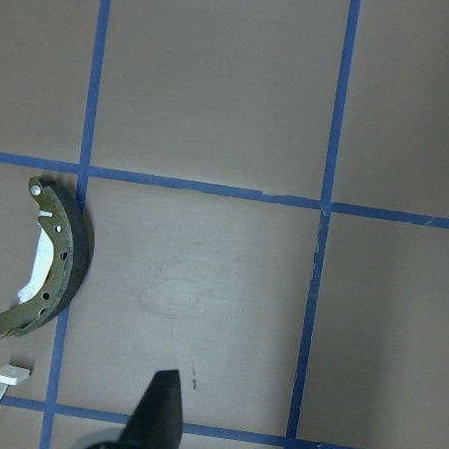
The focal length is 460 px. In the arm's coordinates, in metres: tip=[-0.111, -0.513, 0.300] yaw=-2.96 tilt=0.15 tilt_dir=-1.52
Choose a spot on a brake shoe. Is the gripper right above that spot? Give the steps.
Brake shoe: at (46, 262)
Going straight down, the gripper lands at: (292, 281)
Error right in the image: about -0.236 m
Error up in the image: about 0.024 m
Image right, in the arm's axes = (cos(yaw), sin(yaw)) = (cos(-2.96), sin(-2.96)) = (-0.984, -0.181)
Image up, in the arm's axes = (-sin(yaw), cos(yaw)) = (0.181, -0.984)
Move = error right * image right + error up * image up = -0.236 * (-0.984, -0.181) + 0.024 * (0.181, -0.984) = (0.237, 0.019) m
Goal = tip + move = (-0.111, -0.513) + (0.237, 0.019) = (0.126, -0.494) m
Distance to move = sqrt(0.237^2 + 0.019^2) = 0.238 m
Lined up (within 0.02 m)? 0.238 >= 0.02, so no
